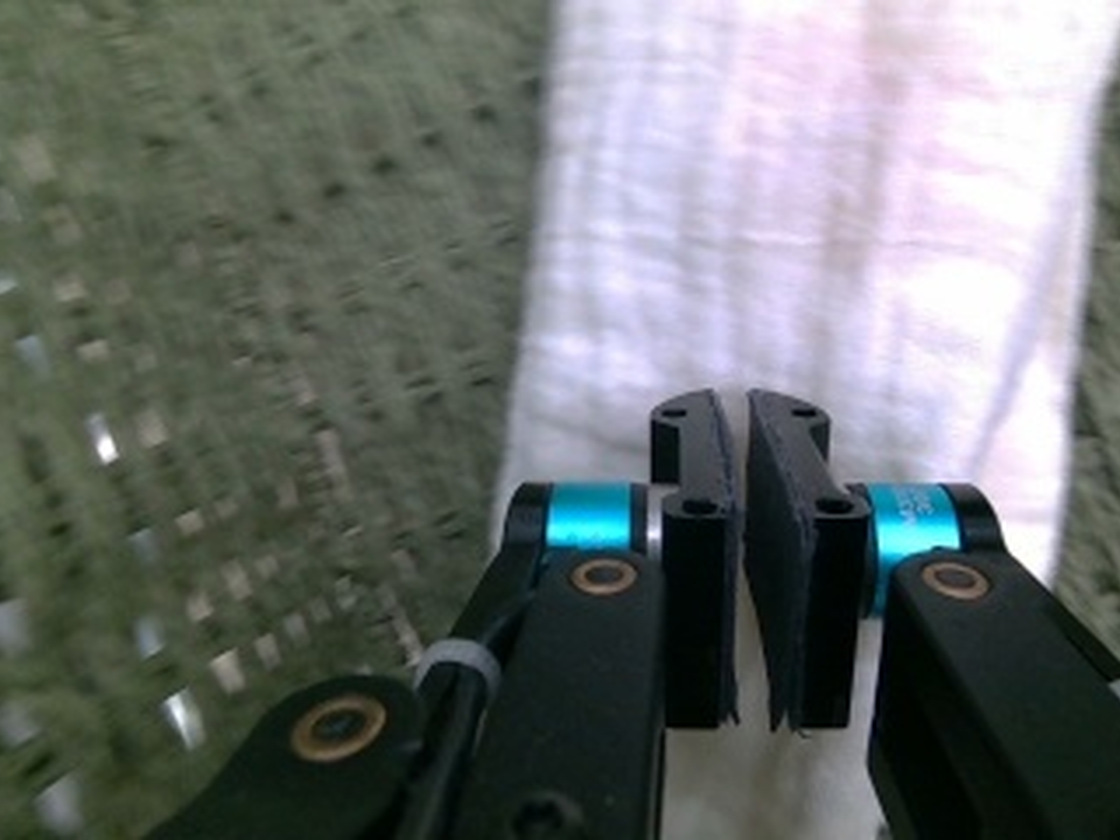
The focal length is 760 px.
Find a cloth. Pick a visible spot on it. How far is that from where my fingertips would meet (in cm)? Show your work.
Where the fingertips would meet: pixel (728, 462), depth ≈ 11.2 cm
Cloth: pixel (813, 190), depth ≈ 13.3 cm
Ahead = object depth − fingertip depth = 13.3 − 11.2 = 2.1 cm
Right of the fingertips ≈ 1.7 cm
Down from the fingertips ≈ -4.6 cm
Straight-line distance = √(ahead² + right² + down²) = √(2.1² + 1.7² + (-4.6)²) = 5.3 cm
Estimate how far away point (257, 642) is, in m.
0.14
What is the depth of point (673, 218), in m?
0.14
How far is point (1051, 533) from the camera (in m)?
0.13
